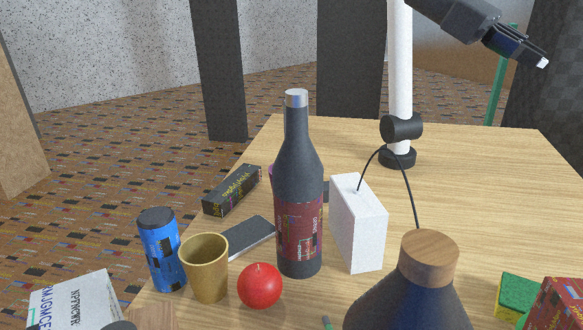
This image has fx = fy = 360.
**Question:** Which would the camera see as farther away: the can at [161, 248] or the box at [231, 190]?
**Answer:** the box

**Question:** Is the camera more than 4 meters away from the point at [548, 55]?
**Answer:** no

**Question:** The point at [368, 153] — depth?
**Answer:** roughly 0.972 meters

